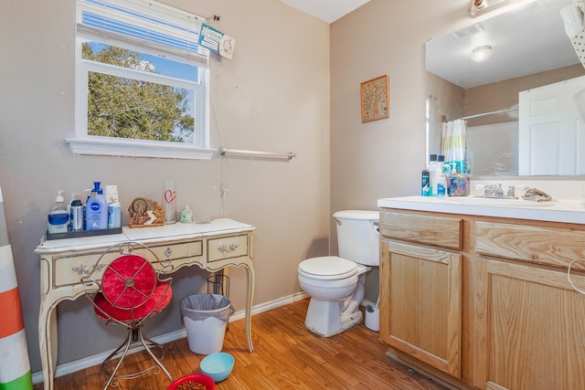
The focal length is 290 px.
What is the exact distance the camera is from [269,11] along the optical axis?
2.30 m

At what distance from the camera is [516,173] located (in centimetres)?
163

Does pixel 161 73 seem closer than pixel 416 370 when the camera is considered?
No

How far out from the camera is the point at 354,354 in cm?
177

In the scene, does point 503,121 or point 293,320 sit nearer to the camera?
point 503,121

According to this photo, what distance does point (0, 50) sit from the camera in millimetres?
1387

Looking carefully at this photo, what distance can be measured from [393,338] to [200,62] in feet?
6.98

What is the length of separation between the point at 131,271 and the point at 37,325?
2.38 feet

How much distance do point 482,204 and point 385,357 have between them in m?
1.07

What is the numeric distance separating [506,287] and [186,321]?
165cm

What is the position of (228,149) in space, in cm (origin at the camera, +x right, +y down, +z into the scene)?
(-46, -33, 209)

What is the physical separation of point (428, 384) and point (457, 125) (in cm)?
153

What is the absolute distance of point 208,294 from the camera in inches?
76.2

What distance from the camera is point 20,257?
4.80 feet

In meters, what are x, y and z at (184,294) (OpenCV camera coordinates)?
(-0.72, 0.66, 1.93)

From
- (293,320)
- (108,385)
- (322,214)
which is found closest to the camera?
(108,385)

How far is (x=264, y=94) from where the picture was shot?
7.57ft

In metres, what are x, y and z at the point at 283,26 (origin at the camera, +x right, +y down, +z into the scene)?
(-0.07, -1.39, 2.40)

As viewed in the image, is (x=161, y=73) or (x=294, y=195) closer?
(x=161, y=73)

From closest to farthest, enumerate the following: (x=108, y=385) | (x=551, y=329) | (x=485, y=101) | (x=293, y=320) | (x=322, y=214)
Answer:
(x=551, y=329)
(x=108, y=385)
(x=485, y=101)
(x=293, y=320)
(x=322, y=214)

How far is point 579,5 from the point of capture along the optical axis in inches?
51.0

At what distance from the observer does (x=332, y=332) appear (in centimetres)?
199

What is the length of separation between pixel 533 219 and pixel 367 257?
1076mm
